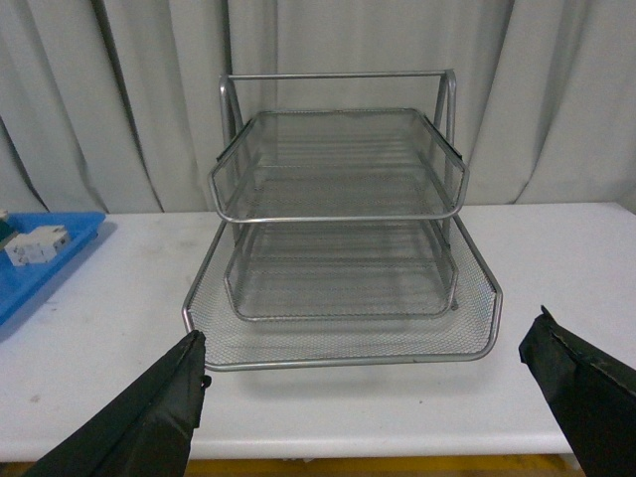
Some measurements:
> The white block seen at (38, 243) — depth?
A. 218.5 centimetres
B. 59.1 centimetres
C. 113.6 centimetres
B
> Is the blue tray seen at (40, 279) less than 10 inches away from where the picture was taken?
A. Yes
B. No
B
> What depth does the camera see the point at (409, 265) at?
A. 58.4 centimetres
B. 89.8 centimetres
A
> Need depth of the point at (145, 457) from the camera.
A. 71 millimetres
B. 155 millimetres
A
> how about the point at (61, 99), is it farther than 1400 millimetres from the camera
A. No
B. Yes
A
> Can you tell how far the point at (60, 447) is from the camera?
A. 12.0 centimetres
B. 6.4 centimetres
B
